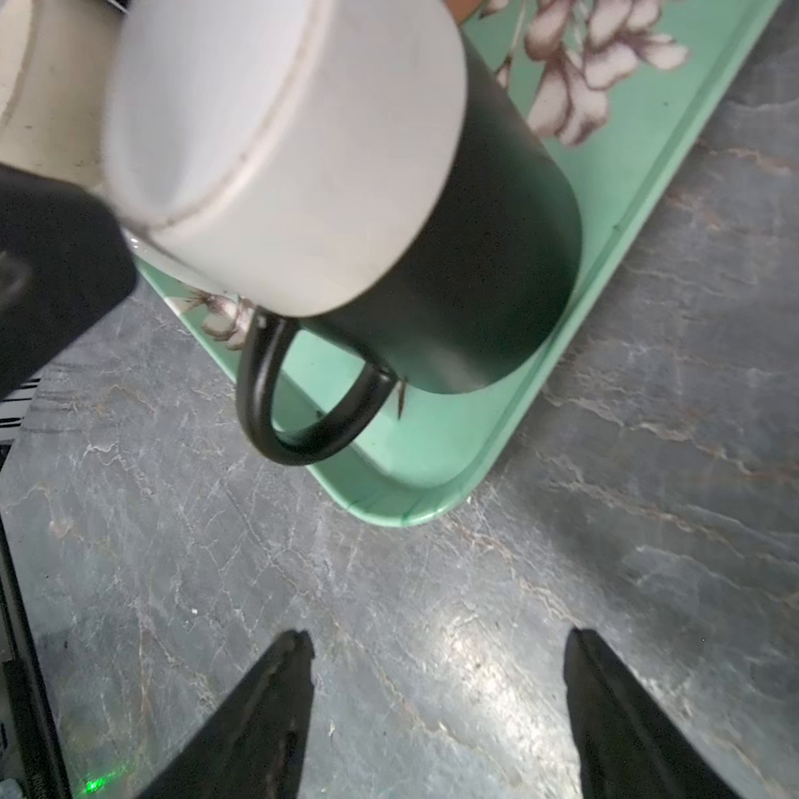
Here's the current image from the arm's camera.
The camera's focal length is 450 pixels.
In the tool frame, the mug at (296, 160)'s up/down displacement from the approach line is nine centimetres up.
For the fingers to line up with the mug at (296, 160), the hand should shift two centimetres to the left.
